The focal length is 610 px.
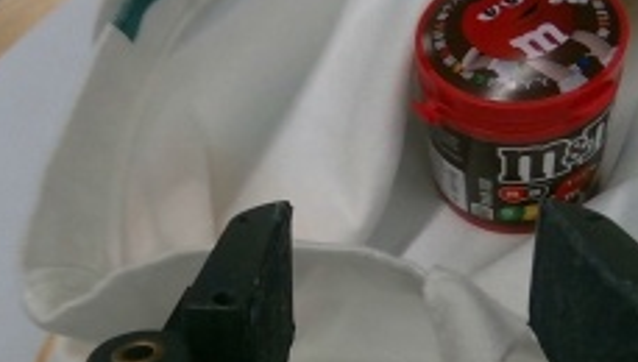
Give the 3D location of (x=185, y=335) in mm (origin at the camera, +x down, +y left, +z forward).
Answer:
(18, 16, 72)

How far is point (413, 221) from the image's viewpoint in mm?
237

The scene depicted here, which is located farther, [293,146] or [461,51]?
[293,146]

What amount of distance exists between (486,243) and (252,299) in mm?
166

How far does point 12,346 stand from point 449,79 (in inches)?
8.12

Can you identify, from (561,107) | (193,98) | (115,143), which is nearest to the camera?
(561,107)

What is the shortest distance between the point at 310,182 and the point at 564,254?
0.132m

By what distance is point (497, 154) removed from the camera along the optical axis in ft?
0.616

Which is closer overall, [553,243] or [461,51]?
[553,243]

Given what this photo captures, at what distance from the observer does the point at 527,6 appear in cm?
18.7

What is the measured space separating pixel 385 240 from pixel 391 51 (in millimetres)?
72

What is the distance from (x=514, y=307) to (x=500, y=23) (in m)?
0.089

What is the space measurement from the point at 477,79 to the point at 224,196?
10.0 cm

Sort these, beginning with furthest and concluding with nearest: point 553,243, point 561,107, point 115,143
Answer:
1. point 115,143
2. point 561,107
3. point 553,243

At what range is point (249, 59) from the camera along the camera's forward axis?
233 millimetres

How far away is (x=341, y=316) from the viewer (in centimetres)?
15.5

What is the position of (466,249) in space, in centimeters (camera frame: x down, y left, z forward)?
(2.6, -5.6, 22.5)

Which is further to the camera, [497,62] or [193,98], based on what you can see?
[193,98]

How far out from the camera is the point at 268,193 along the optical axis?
0.219 metres

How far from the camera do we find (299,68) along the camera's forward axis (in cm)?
24.5

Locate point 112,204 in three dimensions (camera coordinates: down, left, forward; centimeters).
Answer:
(0.8, 6.4, 19.2)

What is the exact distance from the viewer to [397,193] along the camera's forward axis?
0.809 ft

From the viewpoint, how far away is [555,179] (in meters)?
0.197
